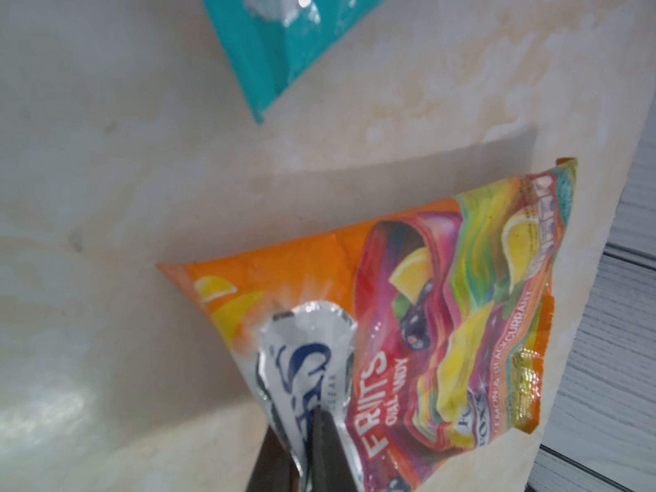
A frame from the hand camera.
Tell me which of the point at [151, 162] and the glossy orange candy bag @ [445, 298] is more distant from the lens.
The glossy orange candy bag @ [445, 298] is the more distant one.
